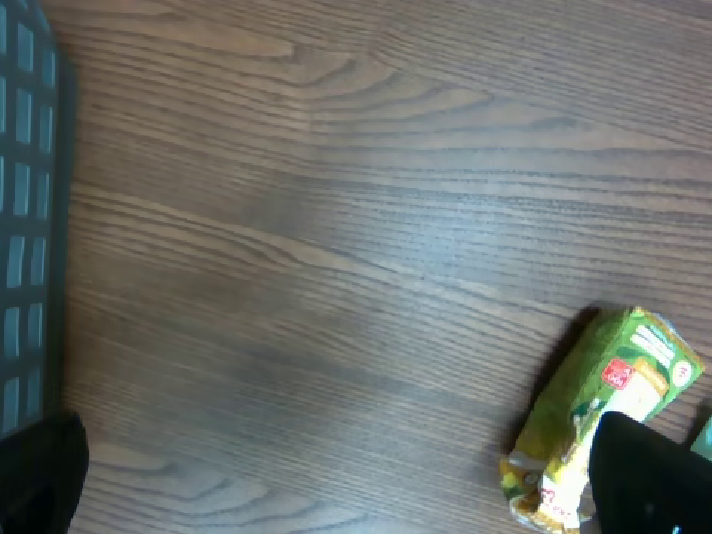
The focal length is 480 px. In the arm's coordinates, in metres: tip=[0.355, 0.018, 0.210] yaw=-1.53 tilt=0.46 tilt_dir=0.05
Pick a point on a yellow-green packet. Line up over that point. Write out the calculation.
Yellow-green packet: pixel (631, 365)
Where the gripper would land: (330, 321)
Offset right in the image ≈ 0.164 m
Offset up in the image ≈ -0.017 m
Image right, in the arm's axes = (cos(yaw), sin(yaw)) = (cos(-1.53), sin(-1.53)) = (0.041, -0.999)
Image up, in the arm's axes = (-sin(yaw), cos(yaw)) = (0.999, 0.041)
Move = offset right · image right + offset up · image up = 0.164 · (0.041, -0.999) + (-0.017) · (0.999, 0.041) = (-0.010, -0.165) m
Goal = tip + move = (0.355, 0.018) + (-0.010, -0.165) = (0.345, -0.147) m
Length of the move = √((-0.010)² + (-0.165)²) = 0.165 m
Already lined up (within 0.02 m)? 0.165 ≥ 0.02, so no
